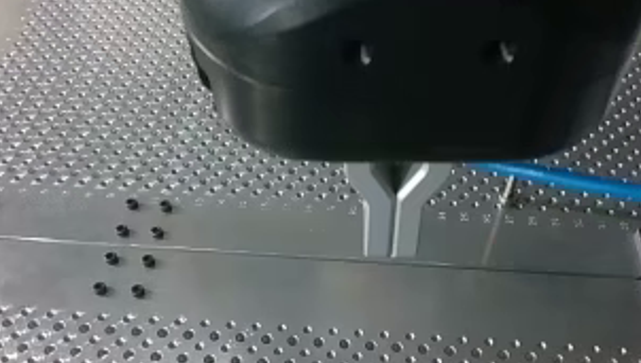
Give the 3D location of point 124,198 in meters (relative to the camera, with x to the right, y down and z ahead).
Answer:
(-0.177, 0.016, 0.590)

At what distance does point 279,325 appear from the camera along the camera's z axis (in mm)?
497

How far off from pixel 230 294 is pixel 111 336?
94 millimetres

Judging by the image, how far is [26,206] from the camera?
583mm

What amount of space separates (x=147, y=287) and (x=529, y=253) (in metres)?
0.32

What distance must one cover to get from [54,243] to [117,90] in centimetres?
20.4

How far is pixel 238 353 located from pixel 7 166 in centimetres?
30.4

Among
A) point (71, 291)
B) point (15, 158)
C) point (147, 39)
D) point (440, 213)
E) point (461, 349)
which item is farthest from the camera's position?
point (147, 39)

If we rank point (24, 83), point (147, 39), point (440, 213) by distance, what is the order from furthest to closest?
point (147, 39) > point (24, 83) > point (440, 213)

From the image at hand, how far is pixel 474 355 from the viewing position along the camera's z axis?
0.48 metres

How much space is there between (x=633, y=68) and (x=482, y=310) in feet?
1.25

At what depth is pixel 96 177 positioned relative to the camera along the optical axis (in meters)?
0.61

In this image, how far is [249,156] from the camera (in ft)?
2.06

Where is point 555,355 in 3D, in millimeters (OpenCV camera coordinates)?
(177, 132, 477)

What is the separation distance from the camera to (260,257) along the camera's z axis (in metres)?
0.54

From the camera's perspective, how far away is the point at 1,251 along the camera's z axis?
21.62 inches

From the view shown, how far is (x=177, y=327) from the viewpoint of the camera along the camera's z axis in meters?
0.50

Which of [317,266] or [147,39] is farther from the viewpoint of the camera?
[147,39]

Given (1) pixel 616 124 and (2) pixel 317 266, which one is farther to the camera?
(1) pixel 616 124

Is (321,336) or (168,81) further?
(168,81)

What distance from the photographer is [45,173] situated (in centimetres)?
61.2

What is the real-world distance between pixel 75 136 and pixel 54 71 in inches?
4.44

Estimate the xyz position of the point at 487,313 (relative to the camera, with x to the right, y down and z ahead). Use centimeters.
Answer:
(13.2, 10.4, 50.3)
